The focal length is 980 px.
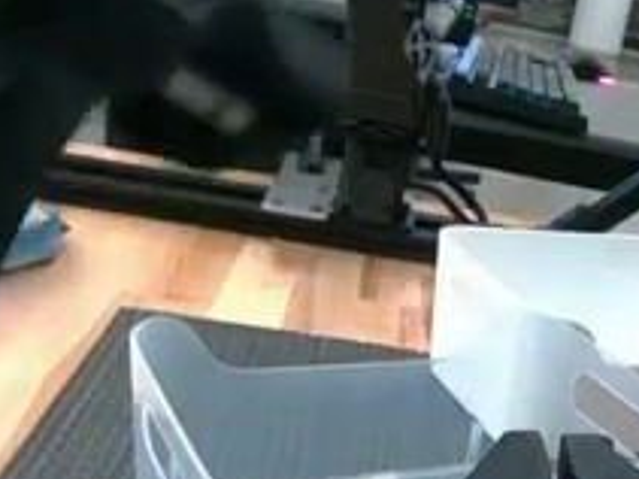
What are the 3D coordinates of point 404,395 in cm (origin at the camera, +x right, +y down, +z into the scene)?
(4.3, 7.7, 48.0)

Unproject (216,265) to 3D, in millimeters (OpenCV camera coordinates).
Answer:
(-66, 18, 674)

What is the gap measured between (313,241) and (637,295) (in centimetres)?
25.4

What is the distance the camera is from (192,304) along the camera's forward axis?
613 mm

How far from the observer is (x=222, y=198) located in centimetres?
78.0

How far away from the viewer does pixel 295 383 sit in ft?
1.501

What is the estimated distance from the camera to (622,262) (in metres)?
0.601

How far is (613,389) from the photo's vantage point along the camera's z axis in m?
0.393

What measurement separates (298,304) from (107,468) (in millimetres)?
209

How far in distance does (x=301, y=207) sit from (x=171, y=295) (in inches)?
7.37

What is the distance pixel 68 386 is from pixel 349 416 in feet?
0.485

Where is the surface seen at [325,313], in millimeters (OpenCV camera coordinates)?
(6, 48, 633)

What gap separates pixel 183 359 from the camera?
0.433m

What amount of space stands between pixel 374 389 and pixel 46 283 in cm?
23.7

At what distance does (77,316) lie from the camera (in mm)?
582

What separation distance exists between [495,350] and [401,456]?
0.069 m

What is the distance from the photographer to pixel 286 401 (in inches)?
17.95

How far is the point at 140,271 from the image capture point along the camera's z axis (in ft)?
2.123
